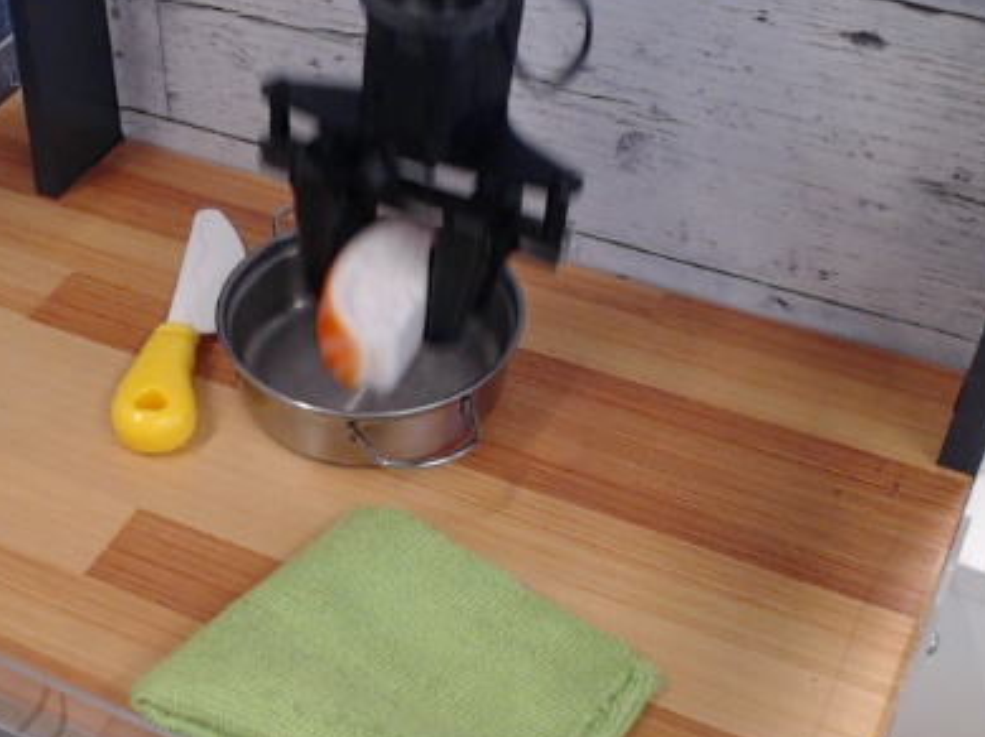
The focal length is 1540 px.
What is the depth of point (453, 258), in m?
0.450
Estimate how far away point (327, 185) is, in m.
0.458
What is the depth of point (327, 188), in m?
0.458
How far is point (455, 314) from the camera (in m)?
0.464
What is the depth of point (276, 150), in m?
0.472
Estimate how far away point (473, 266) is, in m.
0.448
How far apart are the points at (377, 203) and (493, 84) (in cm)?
4.9
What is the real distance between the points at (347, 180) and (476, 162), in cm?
4.7
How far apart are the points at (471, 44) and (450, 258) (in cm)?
6.3
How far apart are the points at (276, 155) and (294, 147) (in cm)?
0.8
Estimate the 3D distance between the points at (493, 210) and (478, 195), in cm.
0.6
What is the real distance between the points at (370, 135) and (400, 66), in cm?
2.6
